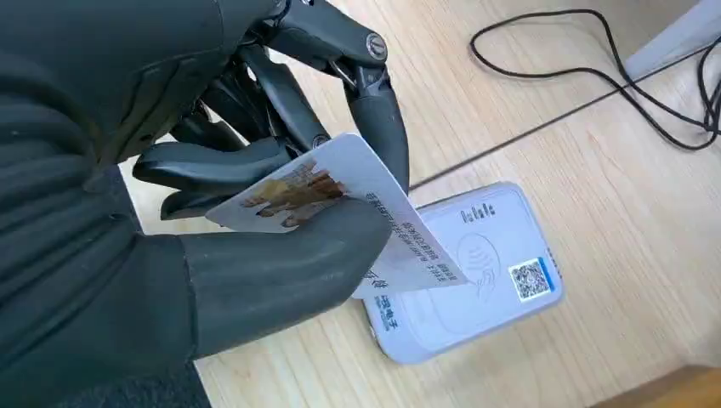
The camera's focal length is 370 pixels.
Question: For my depth test, please say which of the spot at 330,84 and the spot at 485,278 is the farther object.
Answer: the spot at 330,84

Question: Say the depth of the reader near 477,280.
Answer: approx. 237 millimeters

Question: Where along the depth axis is the spot at 467,291, counting from the camera?
Answer: approx. 234 millimeters

